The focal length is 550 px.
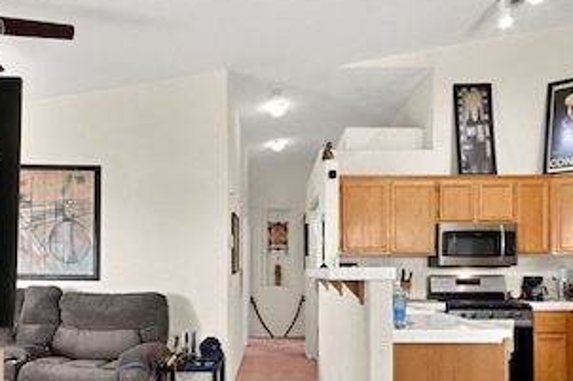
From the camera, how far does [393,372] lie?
2.63 metres

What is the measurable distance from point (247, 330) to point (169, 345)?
437 cm

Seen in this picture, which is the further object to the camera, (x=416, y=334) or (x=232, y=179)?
(x=232, y=179)

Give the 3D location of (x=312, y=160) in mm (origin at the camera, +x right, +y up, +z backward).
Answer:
(425, 468, -9550)

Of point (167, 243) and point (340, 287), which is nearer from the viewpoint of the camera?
point (340, 287)

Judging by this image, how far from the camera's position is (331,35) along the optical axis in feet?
15.3

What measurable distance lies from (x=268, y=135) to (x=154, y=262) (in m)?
3.50

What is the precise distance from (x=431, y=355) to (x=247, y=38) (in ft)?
9.30

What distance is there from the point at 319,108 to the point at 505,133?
7.13 feet

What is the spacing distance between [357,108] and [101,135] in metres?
3.22

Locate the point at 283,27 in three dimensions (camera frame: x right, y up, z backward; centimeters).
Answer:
(-3, 120, -436)

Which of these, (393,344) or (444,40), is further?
(444,40)

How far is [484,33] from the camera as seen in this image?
207 inches

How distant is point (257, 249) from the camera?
9276 mm

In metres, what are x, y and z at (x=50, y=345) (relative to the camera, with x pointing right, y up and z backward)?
(-1.93, -1.27, -4.30)

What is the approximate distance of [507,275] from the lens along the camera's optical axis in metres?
5.25

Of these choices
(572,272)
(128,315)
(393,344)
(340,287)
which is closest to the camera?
(393,344)

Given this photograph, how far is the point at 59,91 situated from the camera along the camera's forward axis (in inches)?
191

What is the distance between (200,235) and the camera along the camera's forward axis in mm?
4765

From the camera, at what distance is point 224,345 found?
460 centimetres

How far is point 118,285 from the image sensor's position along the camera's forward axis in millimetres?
4705

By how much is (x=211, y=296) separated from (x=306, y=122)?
3274mm

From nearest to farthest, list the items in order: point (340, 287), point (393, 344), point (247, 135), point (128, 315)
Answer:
point (393, 344)
point (340, 287)
point (128, 315)
point (247, 135)
